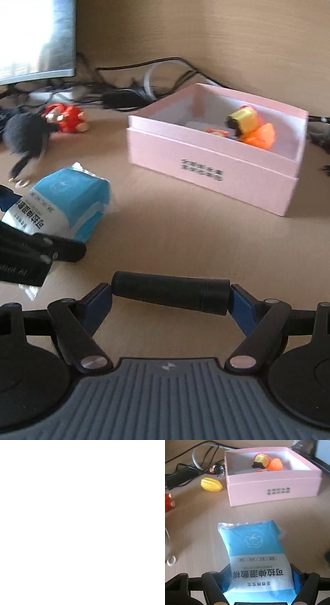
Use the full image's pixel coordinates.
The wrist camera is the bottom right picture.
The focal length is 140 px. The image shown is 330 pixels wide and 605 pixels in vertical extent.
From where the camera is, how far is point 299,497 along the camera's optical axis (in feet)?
0.921

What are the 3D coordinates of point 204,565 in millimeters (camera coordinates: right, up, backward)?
(-64, -61, -184)

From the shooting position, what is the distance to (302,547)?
19.3cm

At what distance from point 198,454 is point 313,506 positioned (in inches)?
15.35

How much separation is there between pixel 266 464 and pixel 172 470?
1.055ft

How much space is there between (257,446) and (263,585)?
0.454 metres

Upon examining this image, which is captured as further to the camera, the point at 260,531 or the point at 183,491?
the point at 183,491

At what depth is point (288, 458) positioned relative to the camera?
1.244ft

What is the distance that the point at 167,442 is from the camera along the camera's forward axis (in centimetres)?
32.9

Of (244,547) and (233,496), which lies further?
(233,496)

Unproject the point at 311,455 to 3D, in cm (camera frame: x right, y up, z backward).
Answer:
(22.3, 25.0, -40.9)

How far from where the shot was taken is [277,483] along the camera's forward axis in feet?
0.804

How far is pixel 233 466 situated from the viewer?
385 millimetres

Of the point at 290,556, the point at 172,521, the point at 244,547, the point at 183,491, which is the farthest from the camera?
the point at 183,491

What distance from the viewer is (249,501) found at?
0.267 metres

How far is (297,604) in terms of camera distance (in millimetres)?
55

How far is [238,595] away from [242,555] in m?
0.040
